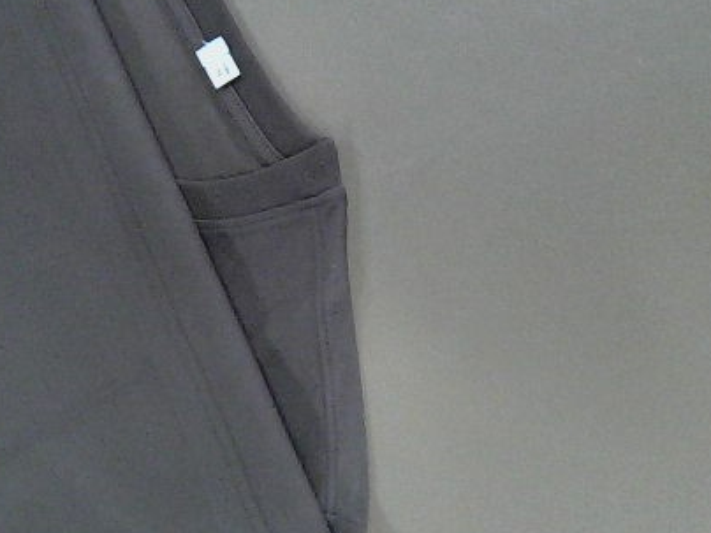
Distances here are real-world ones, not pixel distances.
Pixel 574,336 and pixel 7,343 are 9.8 in apart.
In this image, the depth of pixel 7,343 is roughly 14.4 in.
The distance from the camera to pixel 314,394 is 13.0 in.
The distance from pixel 423,90 to pixel 597,182 is 2.9 in.
Of pixel 55,85 and pixel 609,136, the one nearer the lens is pixel 609,136.
As the crow flies, pixel 314,394 to pixel 55,85 is 7.0 in.
The camera is separated from pixel 574,336 by 11.9 in.
